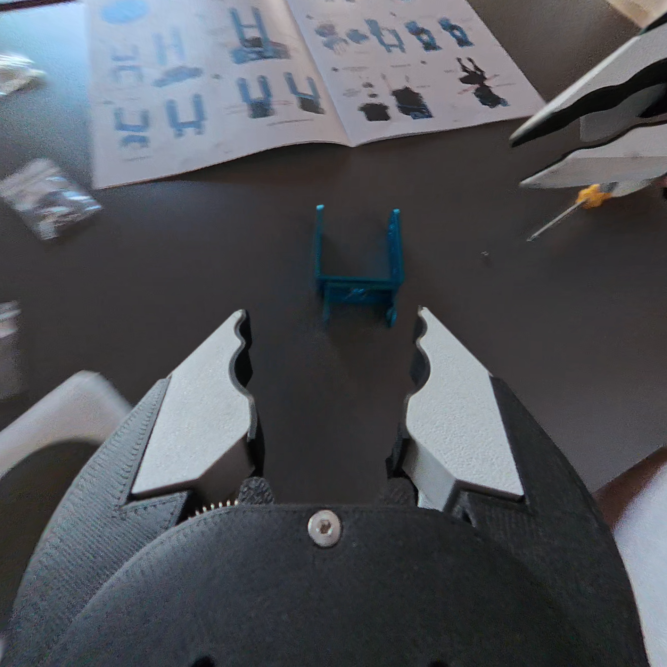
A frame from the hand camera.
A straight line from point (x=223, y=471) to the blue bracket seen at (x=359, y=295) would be 143 millimeters long.
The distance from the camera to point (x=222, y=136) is 229 millimeters.
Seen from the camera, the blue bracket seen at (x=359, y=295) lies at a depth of 189 millimeters.
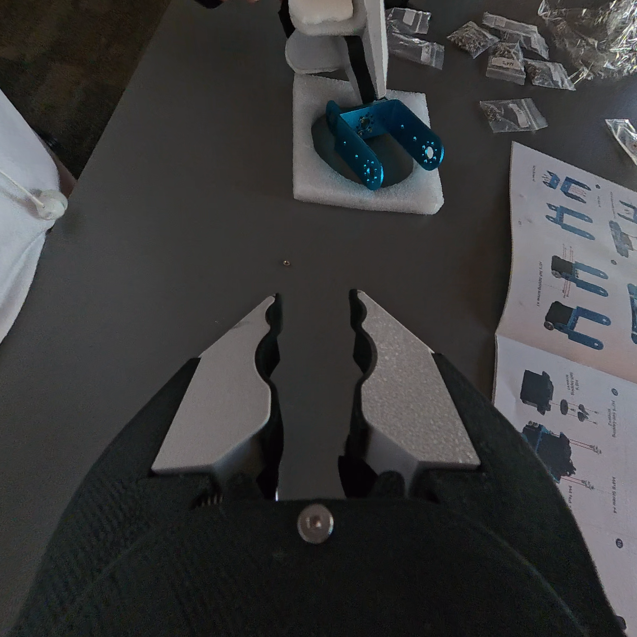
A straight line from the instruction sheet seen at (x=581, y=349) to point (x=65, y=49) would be 2447 millimeters long.
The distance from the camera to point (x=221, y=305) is 183 millimeters.
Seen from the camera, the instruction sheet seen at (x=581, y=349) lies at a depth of 215 millimeters.
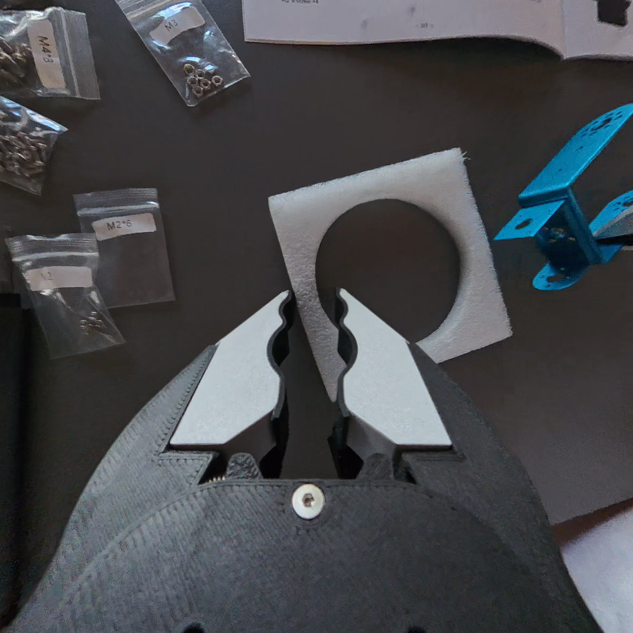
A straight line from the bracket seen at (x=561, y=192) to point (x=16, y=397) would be 289 millimeters long.
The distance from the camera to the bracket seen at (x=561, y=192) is 134 millimeters.
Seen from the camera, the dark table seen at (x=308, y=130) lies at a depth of 156 millimeters.
